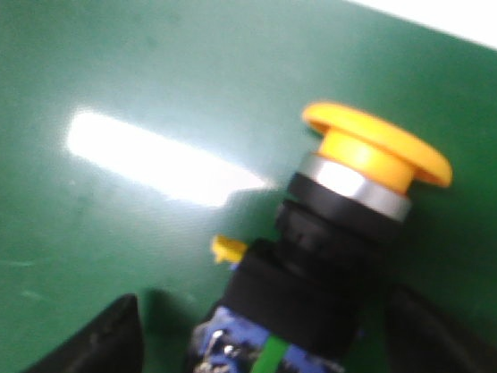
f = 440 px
Input: In this wrist-cam shot, is the button at 336,258 on the left or the right side of the fingers?
Output: Right, as far as I can tell.
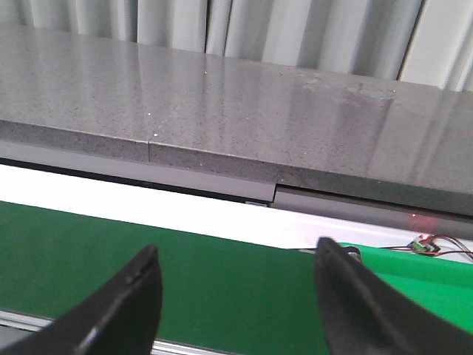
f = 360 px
Input: In this wrist-cam shot, is the green belt at 222,281 on the left or the right side of the fingers?
Output: Left, as far as I can tell.
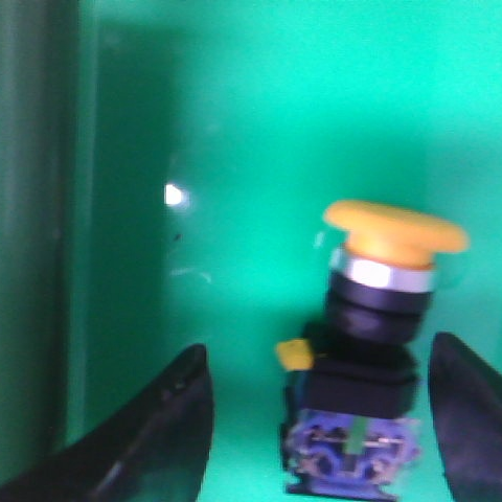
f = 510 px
Input: In this wrist-cam shot, is the button at 370,345 on the left or the right side of the fingers?
Output: Right, as far as I can tell.
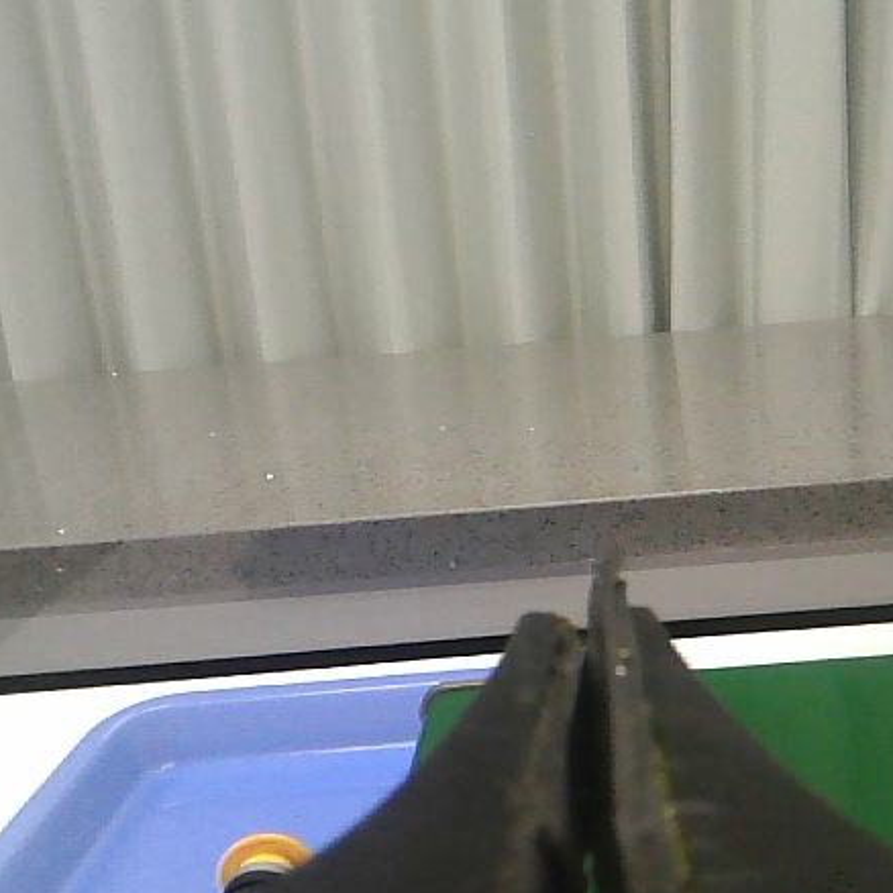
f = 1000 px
Input: In this wrist-cam shot, is the blue plastic tray at 115,814 on the left or the right side of the fingers?
Output: Left, as far as I can tell.
